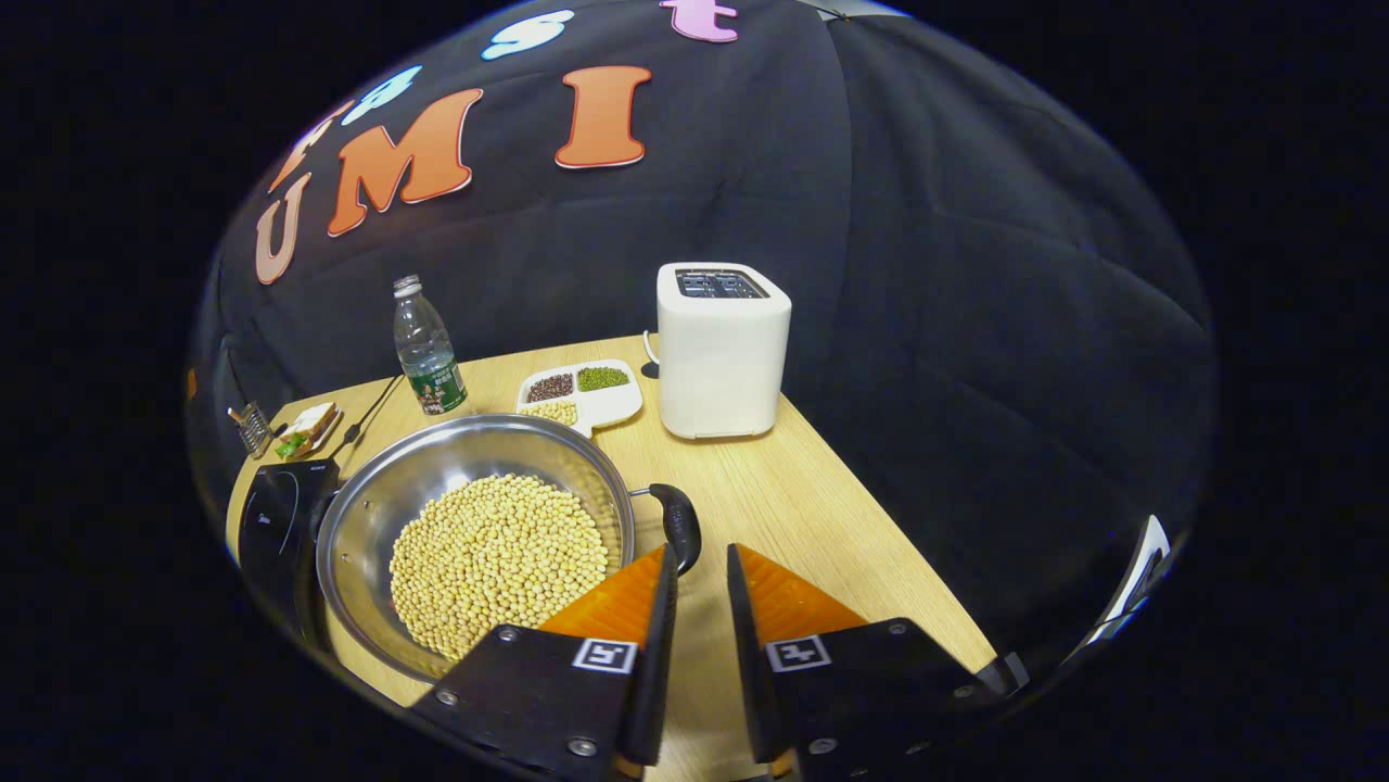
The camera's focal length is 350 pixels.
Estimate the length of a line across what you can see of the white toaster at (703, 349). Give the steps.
Real span ~ 11.3 cm
Opposite edges: (659, 351), (786, 348)
Span in pixels = sqrt((786 - 659)**2 + (351 - 348)**2) = 127 px
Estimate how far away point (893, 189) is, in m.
0.490
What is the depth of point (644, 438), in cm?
35.8
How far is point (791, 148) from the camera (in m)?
0.518
